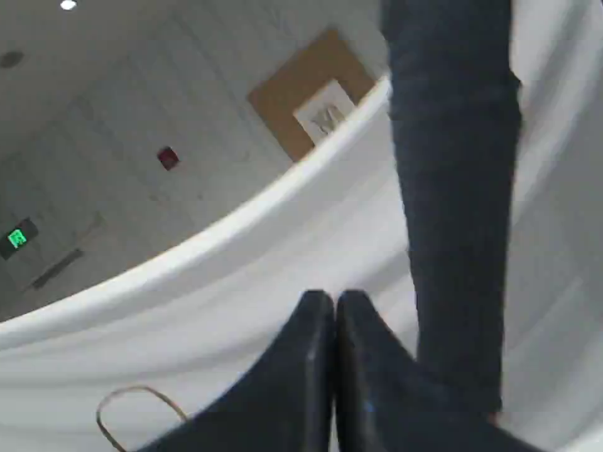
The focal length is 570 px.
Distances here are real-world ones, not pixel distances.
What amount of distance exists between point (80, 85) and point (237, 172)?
1.605m

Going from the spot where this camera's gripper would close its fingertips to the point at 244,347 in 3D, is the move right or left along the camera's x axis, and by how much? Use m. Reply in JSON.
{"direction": "left", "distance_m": 0.128}

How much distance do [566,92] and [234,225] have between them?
0.731m

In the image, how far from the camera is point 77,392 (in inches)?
53.67

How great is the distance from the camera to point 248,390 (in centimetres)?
7.8

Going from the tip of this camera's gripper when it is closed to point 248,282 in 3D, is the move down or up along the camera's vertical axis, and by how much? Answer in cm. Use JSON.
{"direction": "down", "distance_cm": 9.9}

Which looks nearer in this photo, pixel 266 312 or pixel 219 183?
pixel 266 312

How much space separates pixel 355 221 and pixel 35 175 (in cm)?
485.9

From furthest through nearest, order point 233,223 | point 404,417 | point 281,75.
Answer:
point 281,75 > point 233,223 > point 404,417

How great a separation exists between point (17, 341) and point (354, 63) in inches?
153.60

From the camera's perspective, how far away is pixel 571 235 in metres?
1.160

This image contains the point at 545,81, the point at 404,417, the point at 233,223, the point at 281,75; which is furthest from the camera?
the point at 281,75

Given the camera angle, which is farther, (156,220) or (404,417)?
(156,220)

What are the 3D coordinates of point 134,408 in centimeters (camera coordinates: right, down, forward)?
(-37.1, 40.4, 133.1)

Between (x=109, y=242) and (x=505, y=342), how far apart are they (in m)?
4.579

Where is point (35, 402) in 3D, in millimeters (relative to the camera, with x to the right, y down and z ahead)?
(-613, 406, 1395)

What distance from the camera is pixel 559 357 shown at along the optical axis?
1.237m

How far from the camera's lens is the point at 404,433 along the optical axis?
6.5cm

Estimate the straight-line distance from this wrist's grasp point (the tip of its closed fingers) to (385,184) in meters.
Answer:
1.080

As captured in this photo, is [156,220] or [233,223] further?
[156,220]

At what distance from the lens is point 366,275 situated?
3.893ft

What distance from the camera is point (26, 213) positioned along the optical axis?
538.6 centimetres

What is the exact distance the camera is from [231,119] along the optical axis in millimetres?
4944

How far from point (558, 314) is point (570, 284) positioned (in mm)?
69

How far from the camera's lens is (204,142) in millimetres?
5012

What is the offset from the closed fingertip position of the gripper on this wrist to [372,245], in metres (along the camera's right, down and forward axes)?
(0.140, 0.019, 1.062)

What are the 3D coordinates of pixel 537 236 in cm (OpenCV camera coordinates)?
(48.4, 2.3, 115.3)
